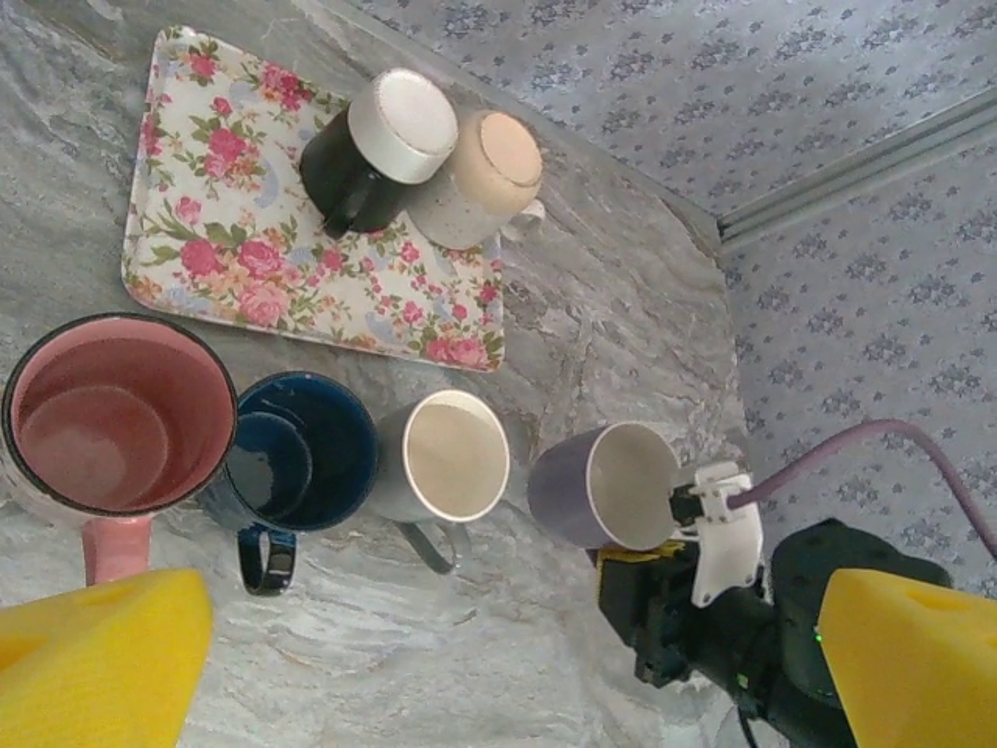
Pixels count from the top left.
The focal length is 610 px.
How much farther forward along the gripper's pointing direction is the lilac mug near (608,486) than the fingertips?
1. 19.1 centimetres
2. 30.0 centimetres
2

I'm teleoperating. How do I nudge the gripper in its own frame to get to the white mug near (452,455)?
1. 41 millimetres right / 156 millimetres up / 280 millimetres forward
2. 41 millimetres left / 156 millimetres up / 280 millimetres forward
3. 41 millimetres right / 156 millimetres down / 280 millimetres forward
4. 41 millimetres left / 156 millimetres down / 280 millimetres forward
4

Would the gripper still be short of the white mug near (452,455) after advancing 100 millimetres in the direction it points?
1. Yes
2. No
1

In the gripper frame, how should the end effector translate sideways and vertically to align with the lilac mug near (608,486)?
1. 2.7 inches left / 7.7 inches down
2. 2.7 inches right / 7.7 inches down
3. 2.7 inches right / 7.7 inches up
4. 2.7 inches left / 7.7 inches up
2

